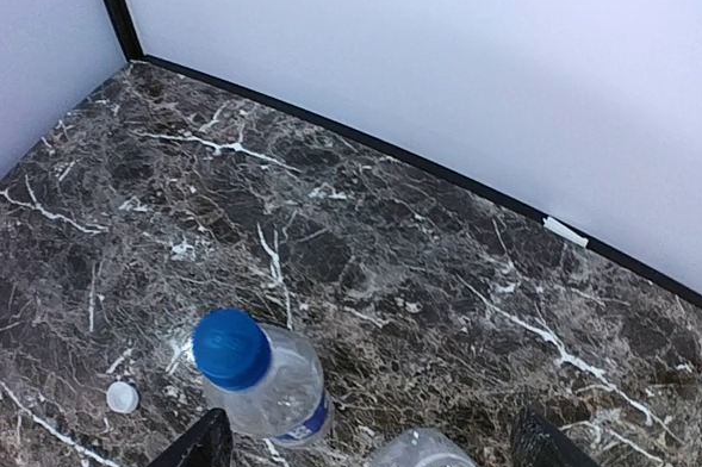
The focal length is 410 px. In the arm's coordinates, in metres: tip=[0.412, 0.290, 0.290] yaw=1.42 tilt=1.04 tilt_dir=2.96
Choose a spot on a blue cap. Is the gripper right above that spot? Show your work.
Blue cap: pixel (231, 346)
Spot straight below the gripper: (351, 459)
Gap right in the picture ≈ -0.050 m
Gap up in the picture ≈ 0.034 m
Picture right, in the arm's axes = (cos(yaw), sin(yaw)) = (cos(1.42), sin(1.42)) = (0.150, 0.989)
Picture up, in the arm's axes = (-sin(yaw), cos(yaw)) = (-0.989, 0.150)
Move = gap right · picture right + gap up · picture up = -0.050 · (0.150, 0.989) + 0.034 · (-0.989, 0.150) = (-0.041, -0.044) m
New position = tip + move = (0.412, 0.290) + (-0.041, -0.044) = (0.371, 0.246) m
Length of the move = √((-0.041)² + (-0.044)²) = 0.060 m
Lined up (within 0.02 m)? 0.060 ≥ 0.02, so no
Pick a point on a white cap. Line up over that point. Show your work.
White cap: pixel (123, 397)
Spot straight below the gripper: (351, 459)
Gap right in the picture ≈ -0.226 m
Gap up in the picture ≈ 0.033 m
Picture right, in the arm's axes = (cos(yaw), sin(yaw)) = (cos(1.42), sin(1.42)) = (0.150, 0.989)
Picture up, in the arm's axes = (-sin(yaw), cos(yaw)) = (-0.989, 0.150)
Move = gap right · picture right + gap up · picture up = -0.226 · (0.150, 0.989) + 0.033 · (-0.989, 0.150) = (-0.067, -0.219) m
New position = tip + move = (0.412, 0.290) + (-0.067, -0.219) = (0.345, 0.071) m
Length of the move = √((-0.067)² + (-0.219)²) = 0.229 m
Lined up before moving (within 0.02 m)? 0.229 ≥ 0.02, so no
